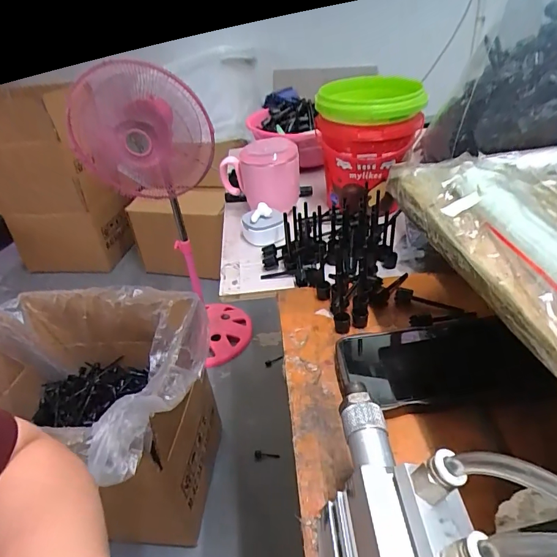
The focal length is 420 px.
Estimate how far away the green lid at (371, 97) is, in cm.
50.8
